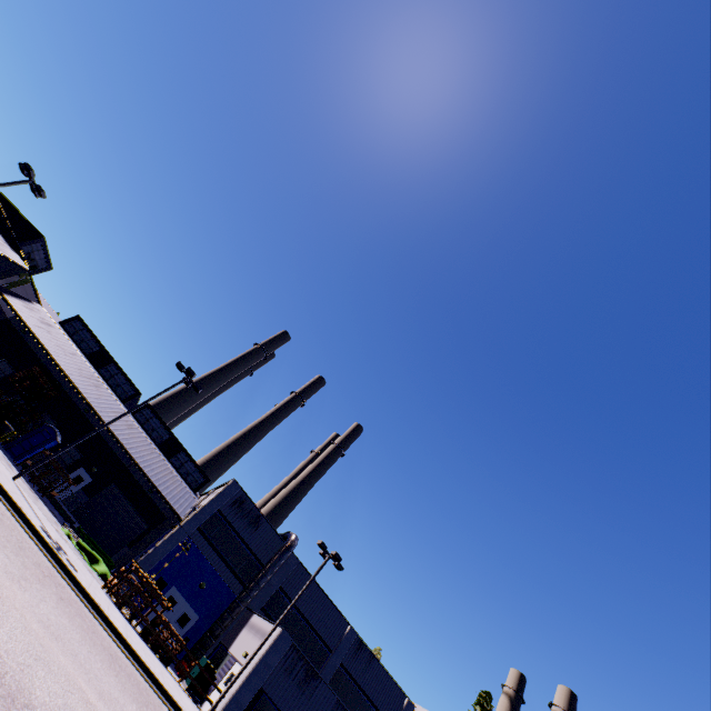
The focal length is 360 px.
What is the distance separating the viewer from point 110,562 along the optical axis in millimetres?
25266

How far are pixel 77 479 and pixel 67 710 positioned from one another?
30.9 metres

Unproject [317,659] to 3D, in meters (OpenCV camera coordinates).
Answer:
(-3.07, 24.32, 28.45)

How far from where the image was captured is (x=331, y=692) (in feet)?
69.3

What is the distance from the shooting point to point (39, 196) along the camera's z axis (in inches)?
968

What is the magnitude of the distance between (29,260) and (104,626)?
33.9 meters

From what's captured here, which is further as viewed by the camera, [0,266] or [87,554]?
[0,266]

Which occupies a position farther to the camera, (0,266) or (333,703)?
(0,266)

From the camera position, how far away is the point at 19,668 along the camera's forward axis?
243 inches

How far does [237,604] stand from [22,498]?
16559mm

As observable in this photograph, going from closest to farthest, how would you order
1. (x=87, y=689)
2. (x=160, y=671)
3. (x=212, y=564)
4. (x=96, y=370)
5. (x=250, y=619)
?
1. (x=87, y=689)
2. (x=160, y=671)
3. (x=250, y=619)
4. (x=212, y=564)
5. (x=96, y=370)

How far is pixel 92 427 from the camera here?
32.7 metres

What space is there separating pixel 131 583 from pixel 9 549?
11.8 metres

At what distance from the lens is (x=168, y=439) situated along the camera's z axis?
38.1 metres

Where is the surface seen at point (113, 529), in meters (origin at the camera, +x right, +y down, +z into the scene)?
(-21.01, 15.12, 30.91)

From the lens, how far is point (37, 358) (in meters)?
32.6

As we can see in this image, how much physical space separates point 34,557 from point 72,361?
2418 cm

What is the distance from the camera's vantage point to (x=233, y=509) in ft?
96.6

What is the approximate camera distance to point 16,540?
38.6ft

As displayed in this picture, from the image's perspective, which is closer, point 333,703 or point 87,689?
point 87,689

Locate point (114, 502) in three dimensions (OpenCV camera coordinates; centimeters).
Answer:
(-2141, 1310, 3164)

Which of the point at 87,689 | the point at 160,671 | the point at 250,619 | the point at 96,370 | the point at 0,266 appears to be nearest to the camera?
the point at 87,689

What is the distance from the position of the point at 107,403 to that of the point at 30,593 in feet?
85.2
